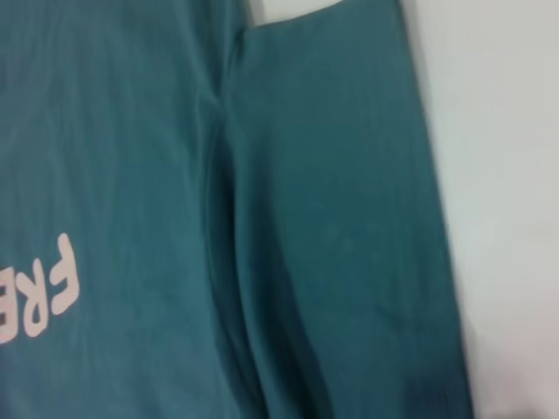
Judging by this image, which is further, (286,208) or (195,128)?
(195,128)

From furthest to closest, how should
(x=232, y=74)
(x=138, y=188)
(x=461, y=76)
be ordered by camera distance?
(x=138, y=188)
(x=232, y=74)
(x=461, y=76)

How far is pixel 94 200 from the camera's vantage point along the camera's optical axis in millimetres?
328

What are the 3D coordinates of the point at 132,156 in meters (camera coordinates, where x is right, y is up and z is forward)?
(-0.088, 0.032, 0.308)

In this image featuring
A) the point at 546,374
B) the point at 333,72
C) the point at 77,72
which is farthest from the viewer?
the point at 77,72

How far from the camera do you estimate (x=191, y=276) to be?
267 mm

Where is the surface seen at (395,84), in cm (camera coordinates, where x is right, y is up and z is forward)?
(4.4, 5.1, 21.4)

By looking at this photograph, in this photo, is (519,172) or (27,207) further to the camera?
(27,207)

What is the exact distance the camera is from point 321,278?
0.226 m

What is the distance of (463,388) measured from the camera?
188 mm

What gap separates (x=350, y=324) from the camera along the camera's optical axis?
0.710ft

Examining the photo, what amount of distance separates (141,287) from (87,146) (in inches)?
4.32

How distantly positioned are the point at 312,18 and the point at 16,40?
27.8 centimetres

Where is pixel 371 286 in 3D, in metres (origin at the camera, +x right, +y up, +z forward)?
(0.035, -0.030, 0.212)

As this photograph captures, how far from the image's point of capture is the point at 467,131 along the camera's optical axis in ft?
0.641

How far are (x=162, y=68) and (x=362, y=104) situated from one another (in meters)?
0.132

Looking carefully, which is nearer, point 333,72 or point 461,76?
point 461,76

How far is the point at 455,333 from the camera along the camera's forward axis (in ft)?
0.627

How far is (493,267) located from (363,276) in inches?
1.99

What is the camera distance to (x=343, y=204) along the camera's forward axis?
0.223m

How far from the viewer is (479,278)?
18.8cm

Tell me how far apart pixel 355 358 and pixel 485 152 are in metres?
0.094

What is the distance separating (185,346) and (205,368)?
0.015 metres
